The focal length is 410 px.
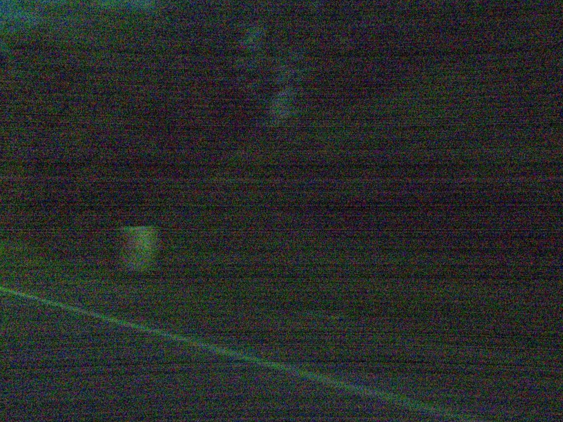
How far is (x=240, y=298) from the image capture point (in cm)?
834

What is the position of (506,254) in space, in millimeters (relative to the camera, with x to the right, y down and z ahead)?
(3925, 736, 6929)

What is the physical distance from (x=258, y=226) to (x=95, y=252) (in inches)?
268

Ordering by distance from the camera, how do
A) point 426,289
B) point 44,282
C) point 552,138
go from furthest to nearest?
1. point 44,282
2. point 426,289
3. point 552,138

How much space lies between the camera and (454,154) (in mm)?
6479

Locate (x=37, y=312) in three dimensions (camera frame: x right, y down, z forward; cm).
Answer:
(-432, 175, 756)

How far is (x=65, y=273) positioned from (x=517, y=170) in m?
13.8

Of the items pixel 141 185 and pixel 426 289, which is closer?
pixel 426 289

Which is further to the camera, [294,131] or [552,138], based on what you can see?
[294,131]

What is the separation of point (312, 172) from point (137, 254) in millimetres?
5891

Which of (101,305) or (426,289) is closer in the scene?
(426,289)

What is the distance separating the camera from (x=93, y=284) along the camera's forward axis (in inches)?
450

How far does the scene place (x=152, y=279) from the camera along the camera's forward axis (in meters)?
11.5

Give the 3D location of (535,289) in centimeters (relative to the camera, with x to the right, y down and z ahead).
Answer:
(391, 116, 607)

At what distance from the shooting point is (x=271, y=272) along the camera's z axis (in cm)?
888

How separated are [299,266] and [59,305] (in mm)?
4733

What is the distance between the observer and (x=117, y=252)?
573 inches

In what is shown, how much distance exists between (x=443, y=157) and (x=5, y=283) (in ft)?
39.2

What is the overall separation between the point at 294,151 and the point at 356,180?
4.55m

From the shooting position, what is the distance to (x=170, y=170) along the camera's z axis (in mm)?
20128

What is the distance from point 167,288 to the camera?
9.98 meters

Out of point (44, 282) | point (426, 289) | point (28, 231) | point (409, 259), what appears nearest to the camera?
point (426, 289)

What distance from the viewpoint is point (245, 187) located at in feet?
41.1
